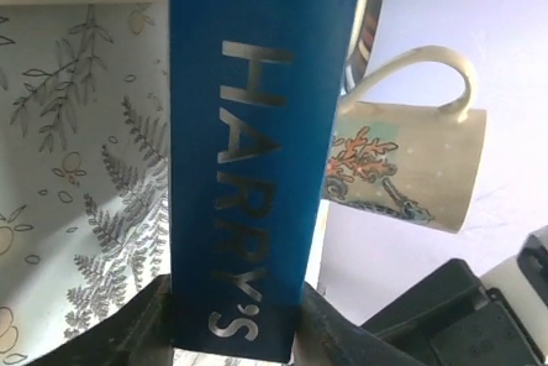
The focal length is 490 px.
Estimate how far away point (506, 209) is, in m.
0.638
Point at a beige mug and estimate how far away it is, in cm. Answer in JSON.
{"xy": [404, 162], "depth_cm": 33.3}
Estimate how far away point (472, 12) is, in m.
0.558
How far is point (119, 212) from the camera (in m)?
0.182
